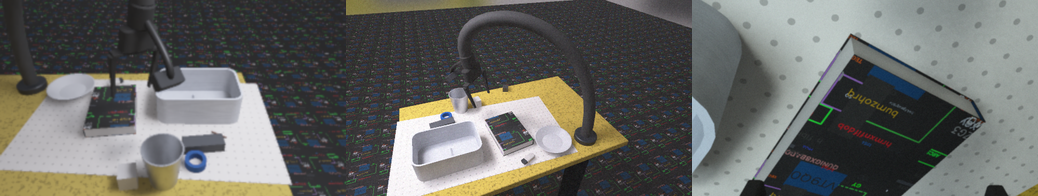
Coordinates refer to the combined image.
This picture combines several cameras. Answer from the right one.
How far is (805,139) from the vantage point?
250 mm

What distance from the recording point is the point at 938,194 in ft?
1.22

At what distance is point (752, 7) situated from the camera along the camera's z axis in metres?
0.21

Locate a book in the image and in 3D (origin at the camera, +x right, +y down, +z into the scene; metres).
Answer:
(863,139), at (-0.001, 0.033, 0.257)

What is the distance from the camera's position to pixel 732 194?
1.076 ft

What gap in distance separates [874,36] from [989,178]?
0.763ft

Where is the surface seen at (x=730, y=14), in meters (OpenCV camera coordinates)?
(-0.087, -0.054, 0.211)

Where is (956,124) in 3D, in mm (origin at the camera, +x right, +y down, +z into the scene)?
(74, 21, 259)

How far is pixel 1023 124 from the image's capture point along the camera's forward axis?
313 mm

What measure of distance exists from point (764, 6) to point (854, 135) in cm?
11.4

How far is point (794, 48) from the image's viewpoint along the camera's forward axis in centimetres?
23.2

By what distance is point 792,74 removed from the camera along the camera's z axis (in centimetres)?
24.5

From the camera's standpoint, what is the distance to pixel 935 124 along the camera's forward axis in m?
0.26

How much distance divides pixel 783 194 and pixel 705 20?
167mm
